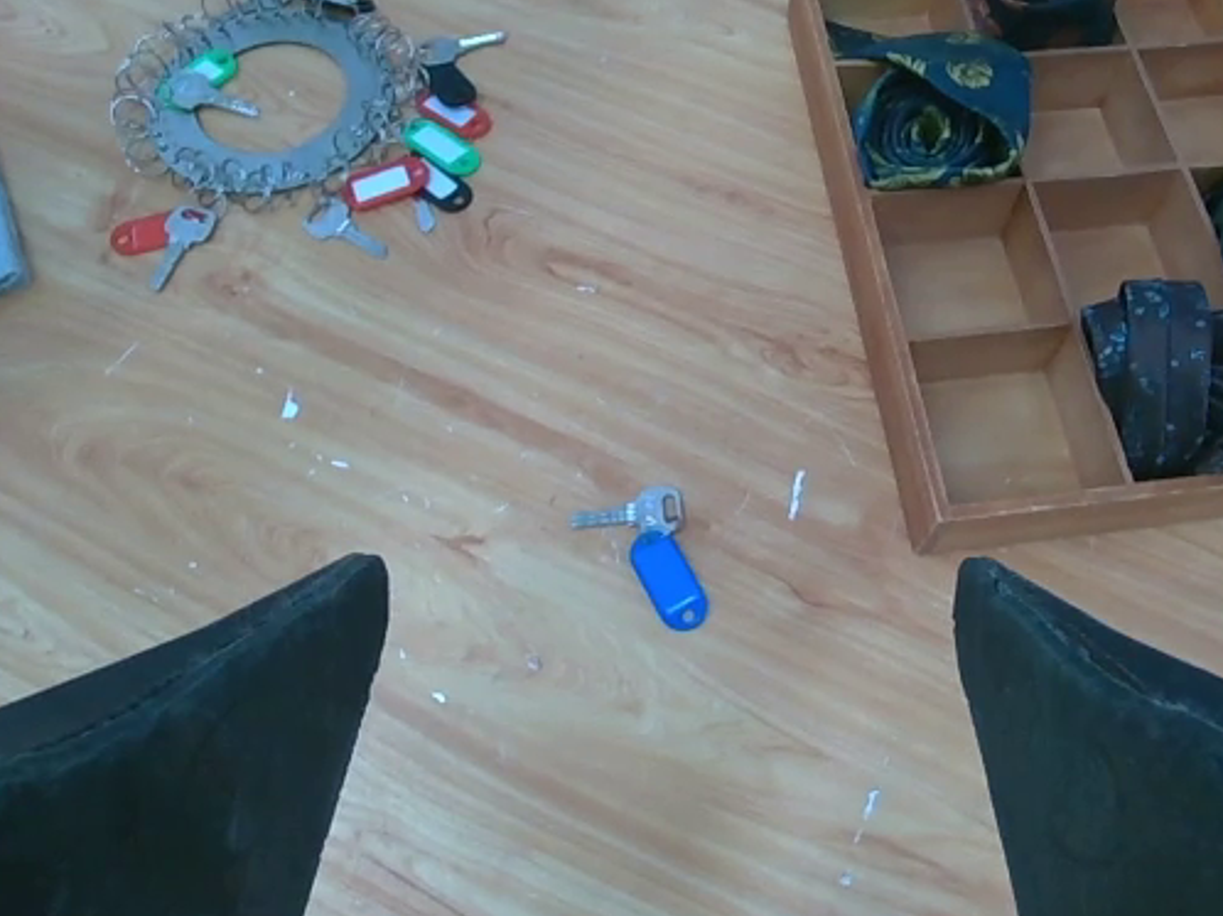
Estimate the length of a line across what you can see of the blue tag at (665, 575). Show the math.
Physical size ≈ 4.8 cm
Edge pixels: (643, 534), (694, 627)
Apparent size = √((694 - 643)² + (627 - 534)²) = 106 px
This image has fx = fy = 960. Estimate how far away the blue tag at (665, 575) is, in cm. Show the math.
Depth = focal length × physical size / apparent size = 960 × 4.8 / 106 = 43.5 cm
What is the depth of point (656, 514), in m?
0.450
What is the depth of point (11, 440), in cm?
46.1
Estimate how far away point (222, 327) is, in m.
0.489
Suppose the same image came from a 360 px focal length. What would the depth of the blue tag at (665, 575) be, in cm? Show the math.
Depth = focal length × physical size / apparent size = 360 × 4.8 / 106 = 16.3 cm
